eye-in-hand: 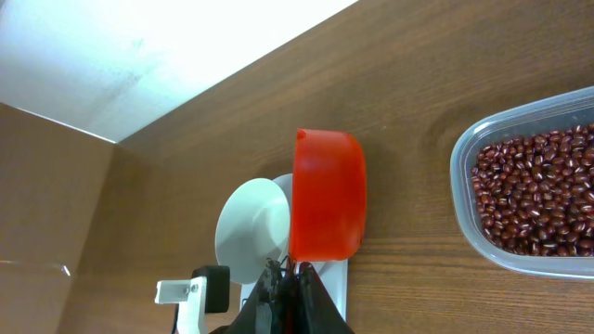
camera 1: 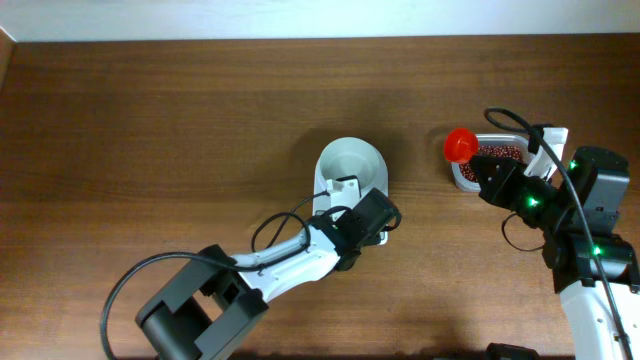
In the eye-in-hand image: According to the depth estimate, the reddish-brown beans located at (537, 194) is 216 mm from the camera.
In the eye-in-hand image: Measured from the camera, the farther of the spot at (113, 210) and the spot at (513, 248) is the spot at (113, 210).
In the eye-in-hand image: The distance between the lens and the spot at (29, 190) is 823 mm.
